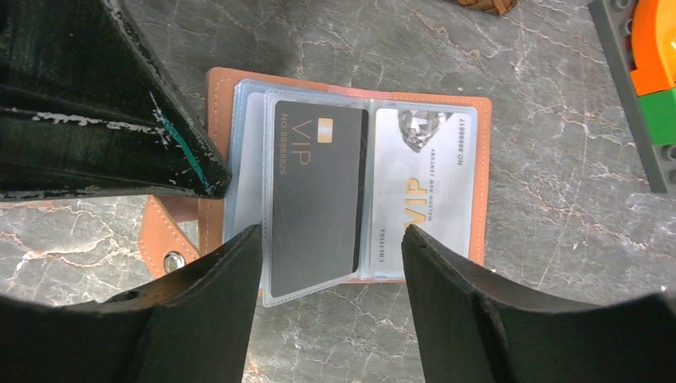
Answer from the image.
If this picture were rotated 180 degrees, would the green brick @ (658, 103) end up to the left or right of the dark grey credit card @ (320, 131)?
left
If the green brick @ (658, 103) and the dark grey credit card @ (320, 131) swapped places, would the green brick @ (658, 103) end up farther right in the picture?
no
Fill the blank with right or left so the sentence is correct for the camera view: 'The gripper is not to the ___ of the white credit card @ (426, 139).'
right
